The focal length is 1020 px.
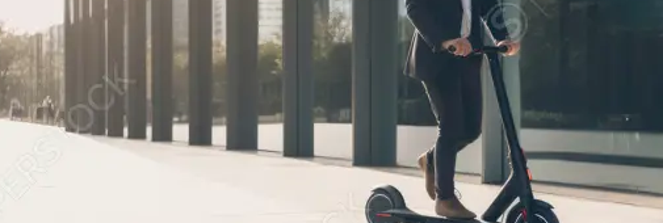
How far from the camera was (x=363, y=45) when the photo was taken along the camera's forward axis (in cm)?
1223

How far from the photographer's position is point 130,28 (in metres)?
24.9

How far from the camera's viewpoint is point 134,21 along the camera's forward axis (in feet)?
81.1

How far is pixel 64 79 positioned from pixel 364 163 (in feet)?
85.6

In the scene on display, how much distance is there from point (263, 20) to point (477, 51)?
12.2 metres

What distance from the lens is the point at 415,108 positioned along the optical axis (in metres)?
11.9

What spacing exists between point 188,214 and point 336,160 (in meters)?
6.68

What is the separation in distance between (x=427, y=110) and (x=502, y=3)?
8.05 feet

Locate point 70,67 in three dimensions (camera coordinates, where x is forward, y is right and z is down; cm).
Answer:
(3572, -900, -151)

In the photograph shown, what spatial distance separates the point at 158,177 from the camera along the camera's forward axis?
11.0m

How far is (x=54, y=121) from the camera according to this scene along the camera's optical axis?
50.1 m

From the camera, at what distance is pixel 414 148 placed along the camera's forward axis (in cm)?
1236

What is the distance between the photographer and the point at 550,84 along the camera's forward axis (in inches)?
446

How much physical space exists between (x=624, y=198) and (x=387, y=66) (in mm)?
4569

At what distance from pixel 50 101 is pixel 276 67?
37412 mm

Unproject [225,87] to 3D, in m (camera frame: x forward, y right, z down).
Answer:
(18.32, -1.89, -0.43)

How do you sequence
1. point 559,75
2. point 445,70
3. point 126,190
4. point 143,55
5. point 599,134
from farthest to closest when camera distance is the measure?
point 143,55 → point 599,134 → point 559,75 → point 126,190 → point 445,70

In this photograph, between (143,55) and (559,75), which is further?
(143,55)

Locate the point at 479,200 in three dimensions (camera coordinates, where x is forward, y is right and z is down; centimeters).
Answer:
(788, 115, 68)

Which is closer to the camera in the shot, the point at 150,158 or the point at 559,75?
the point at 559,75

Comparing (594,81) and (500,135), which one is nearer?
(500,135)

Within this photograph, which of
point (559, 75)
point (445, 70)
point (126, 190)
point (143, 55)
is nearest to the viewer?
point (445, 70)

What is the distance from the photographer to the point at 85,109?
3141 cm
